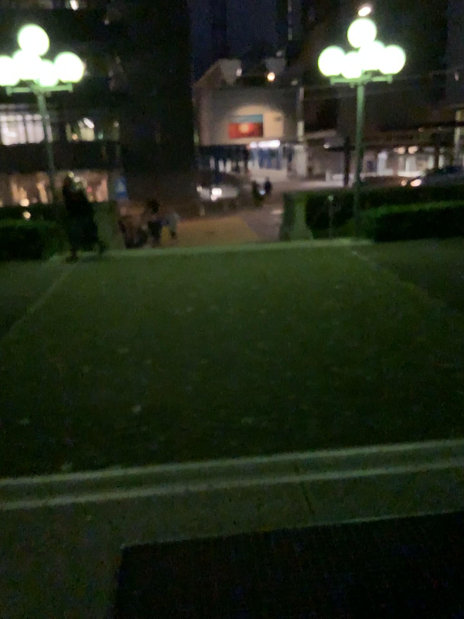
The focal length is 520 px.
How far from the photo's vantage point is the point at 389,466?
101 inches

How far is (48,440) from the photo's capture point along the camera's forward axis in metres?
3.67

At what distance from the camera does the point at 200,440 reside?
3631 mm

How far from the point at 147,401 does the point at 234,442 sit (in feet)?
3.25

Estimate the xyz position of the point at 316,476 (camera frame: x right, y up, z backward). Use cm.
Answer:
(41, -83, -251)

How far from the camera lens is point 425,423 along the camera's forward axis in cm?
366

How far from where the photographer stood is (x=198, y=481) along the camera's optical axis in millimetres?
2496

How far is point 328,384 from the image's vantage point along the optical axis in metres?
4.41

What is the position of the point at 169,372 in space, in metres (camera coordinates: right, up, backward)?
(-0.56, -0.64, -4.78)

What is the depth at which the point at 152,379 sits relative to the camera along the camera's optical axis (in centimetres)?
465

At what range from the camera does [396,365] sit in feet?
15.5

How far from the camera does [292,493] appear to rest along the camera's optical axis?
2.38 metres

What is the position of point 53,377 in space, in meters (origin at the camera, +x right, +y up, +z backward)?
(-1.60, -0.67, -4.72)

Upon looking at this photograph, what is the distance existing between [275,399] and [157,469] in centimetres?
171
